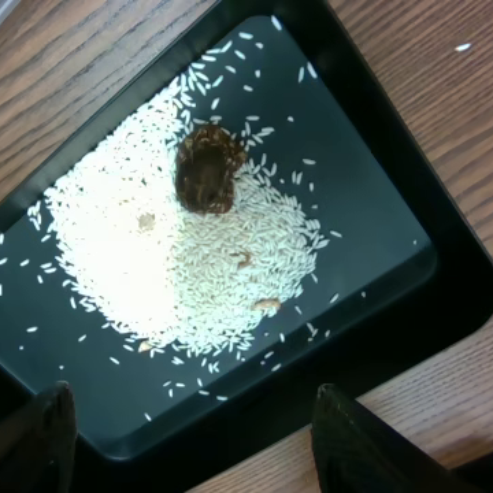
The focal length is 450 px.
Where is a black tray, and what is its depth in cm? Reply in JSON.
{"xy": [410, 260], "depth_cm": 23.8}
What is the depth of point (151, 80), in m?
0.21
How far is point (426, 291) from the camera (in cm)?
23.9
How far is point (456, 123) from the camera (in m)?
0.21
